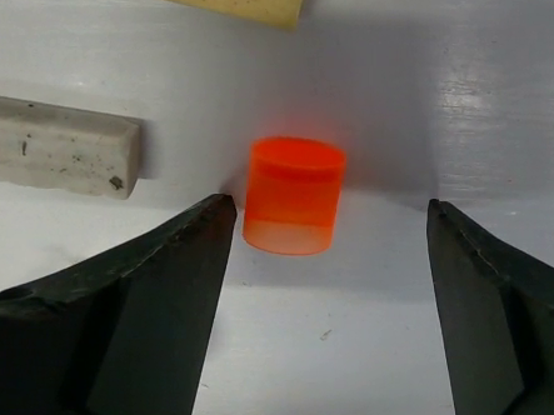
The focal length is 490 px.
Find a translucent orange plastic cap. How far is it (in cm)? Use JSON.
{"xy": [294, 173], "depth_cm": 13.4}
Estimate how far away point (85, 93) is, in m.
0.129
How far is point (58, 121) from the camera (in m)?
0.127
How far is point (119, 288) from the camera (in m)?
0.081
